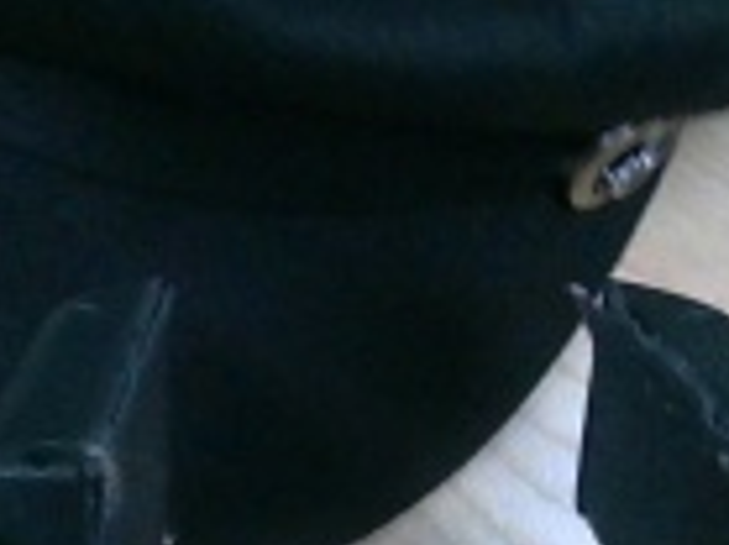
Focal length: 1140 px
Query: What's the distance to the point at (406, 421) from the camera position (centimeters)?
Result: 18.3 centimeters
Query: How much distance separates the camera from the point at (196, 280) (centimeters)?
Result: 17.4 centimeters
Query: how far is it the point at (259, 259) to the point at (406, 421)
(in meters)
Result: 0.035 meters
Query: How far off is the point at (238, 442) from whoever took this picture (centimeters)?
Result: 17.4 centimeters
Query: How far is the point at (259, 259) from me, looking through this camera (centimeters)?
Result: 17.6 centimeters
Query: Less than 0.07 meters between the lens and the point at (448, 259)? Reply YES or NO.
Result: NO
